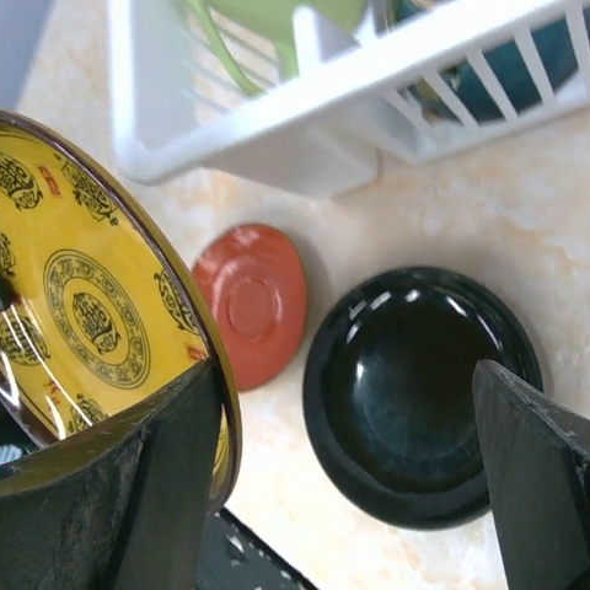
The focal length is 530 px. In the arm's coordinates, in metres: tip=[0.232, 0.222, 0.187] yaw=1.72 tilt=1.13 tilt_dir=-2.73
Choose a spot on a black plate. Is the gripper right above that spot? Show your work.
Black plate: at (408, 332)
Where the gripper would land: (504, 389)
Gap right in the picture ≈ -0.053 m
Gap up in the picture ≈ 0.034 m
Picture right, in the arm's axes = (cos(yaw), sin(yaw)) = (cos(1.72), sin(1.72)) = (-0.149, 0.989)
Picture up, in the arm's axes = (-sin(yaw), cos(yaw)) = (-0.989, -0.149)
Move = gap right · picture right + gap up · picture up = -0.053 · (-0.149, 0.989) + 0.034 · (-0.989, -0.149) = (-0.026, -0.057) m
Goal = tip + move = (0.232, 0.222) + (-0.026, -0.057) = (0.206, 0.165) m
Length of the move = √((-0.026)² + (-0.057)²) = 0.063 m
Lined up (within 0.02 m)? 0.063 ≥ 0.02, so no
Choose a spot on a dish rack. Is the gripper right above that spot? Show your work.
Dish rack: at (268, 129)
Where the gripper would land: (504, 389)
Gap right in the picture ≈ -0.056 m
Gap up in the picture ≈ 0.100 m
Picture right, in the arm's axes = (cos(yaw), sin(yaw)) = (cos(1.72), sin(1.72)) = (-0.149, 0.989)
Picture up, in the arm's axes = (-sin(yaw), cos(yaw)) = (-0.989, -0.149)
Move = gap right · picture right + gap up · picture up = -0.056 · (-0.149, 0.989) + 0.100 · (-0.989, -0.149) = (-0.091, -0.070) m
Goal = tip + move = (0.232, 0.222) + (-0.091, -0.070) = (0.141, 0.152) m
Length of the move = √((-0.091)² + (-0.070)²) = 0.115 m
Lined up (within 0.02 m)? 0.115 ≥ 0.02, so no
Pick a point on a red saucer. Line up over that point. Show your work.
Red saucer: at (250, 275)
Where the gripper would land: (504, 389)
Gap right in the picture ≈ -0.178 m
Gap up in the picture ≈ 0.082 m
Picture right, in the arm's axes = (cos(yaw), sin(yaw)) = (cos(1.72), sin(1.72)) = (-0.149, 0.989)
Picture up, in the arm's axes = (-sin(yaw), cos(yaw)) = (-0.989, -0.149)
Move = gap right · picture right + gap up · picture up = -0.178 · (-0.149, 0.989) + 0.082 · (-0.989, -0.149) = (-0.055, -0.188) m
Goal = tip + move = (0.232, 0.222) + (-0.055, -0.188) = (0.177, 0.034) m
Length of the move = √((-0.055)² + (-0.188)²) = 0.196 m
Lined up before moving (within 0.02 m)? 0.196 ≥ 0.02, so no
